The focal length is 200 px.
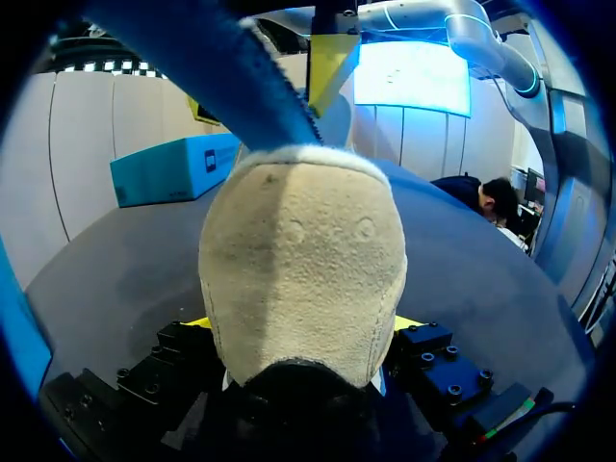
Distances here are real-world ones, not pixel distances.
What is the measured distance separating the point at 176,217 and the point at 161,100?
2419 mm

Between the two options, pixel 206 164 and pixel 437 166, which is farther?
pixel 437 166

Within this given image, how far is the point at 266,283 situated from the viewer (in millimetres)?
51

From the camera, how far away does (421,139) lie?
164.2 cm

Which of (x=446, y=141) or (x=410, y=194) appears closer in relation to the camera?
(x=410, y=194)

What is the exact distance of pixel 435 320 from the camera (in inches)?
5.20

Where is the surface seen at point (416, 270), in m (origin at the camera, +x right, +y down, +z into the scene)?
(0.116, 0.037, 0.190)

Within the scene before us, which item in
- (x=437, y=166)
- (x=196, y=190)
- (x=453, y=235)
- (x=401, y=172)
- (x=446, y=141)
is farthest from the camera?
(x=437, y=166)

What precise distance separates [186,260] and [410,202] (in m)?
0.41

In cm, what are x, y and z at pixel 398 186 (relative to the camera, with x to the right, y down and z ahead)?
(24.7, -13.2, 49.1)

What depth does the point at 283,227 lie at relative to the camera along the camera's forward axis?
4.9cm

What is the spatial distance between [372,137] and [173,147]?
1.96m

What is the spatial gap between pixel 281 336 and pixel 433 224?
323 mm

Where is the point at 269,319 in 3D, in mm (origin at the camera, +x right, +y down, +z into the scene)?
(-10, 22, 51)

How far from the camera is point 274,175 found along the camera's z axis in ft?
0.16

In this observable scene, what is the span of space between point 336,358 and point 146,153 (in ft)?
1.69

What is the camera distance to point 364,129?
1.85m

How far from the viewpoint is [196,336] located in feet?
0.21

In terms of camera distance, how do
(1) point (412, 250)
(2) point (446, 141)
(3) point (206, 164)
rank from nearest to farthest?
(1) point (412, 250), (3) point (206, 164), (2) point (446, 141)

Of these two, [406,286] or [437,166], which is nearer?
[406,286]

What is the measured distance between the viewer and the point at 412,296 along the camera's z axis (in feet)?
0.52

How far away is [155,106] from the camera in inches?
58.11

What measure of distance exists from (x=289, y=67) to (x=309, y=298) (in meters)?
2.55
